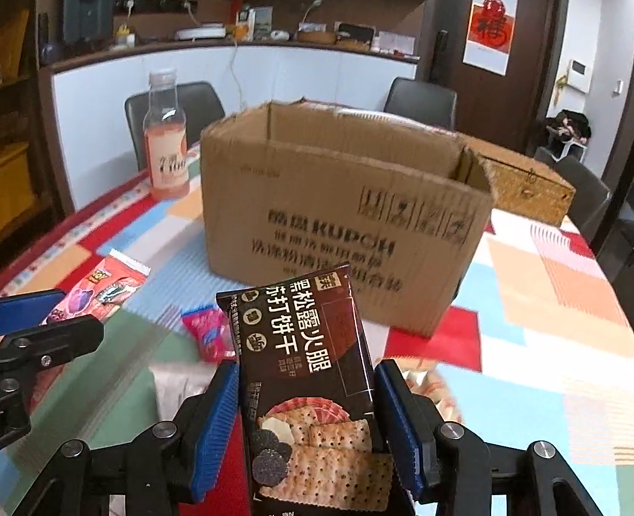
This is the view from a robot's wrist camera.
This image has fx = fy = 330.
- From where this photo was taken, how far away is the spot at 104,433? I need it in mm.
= 179
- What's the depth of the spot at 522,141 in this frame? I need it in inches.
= 81.0
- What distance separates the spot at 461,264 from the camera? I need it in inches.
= 9.2
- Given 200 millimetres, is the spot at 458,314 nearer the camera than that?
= nope
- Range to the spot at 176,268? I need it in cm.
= 33.6
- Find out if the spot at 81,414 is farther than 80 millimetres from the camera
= yep
